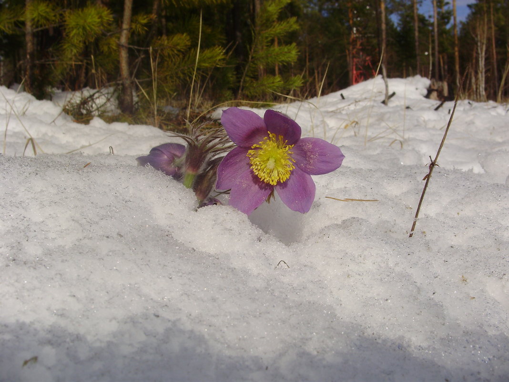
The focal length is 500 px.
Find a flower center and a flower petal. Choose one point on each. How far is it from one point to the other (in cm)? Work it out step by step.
Flower center: pixel (271, 159), depth ~ 25.3 cm
Flower petal: pixel (316, 156), depth ~ 25.7 cm
Gap in the image plane ~ 2.3 cm
Depth gap = 25.7 - 25.3 = 0.4 cm
Distance = sqrt(gap in the image plane**2 + depth gap**2) = sqrt(2.3**2 + 0.4**2) = 2.3 cm
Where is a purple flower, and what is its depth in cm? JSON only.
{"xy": [271, 160], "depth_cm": 25.3}
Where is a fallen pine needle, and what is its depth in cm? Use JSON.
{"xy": [352, 200], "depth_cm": 28.7}
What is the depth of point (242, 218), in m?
0.249
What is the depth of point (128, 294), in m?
0.196
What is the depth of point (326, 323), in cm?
20.1
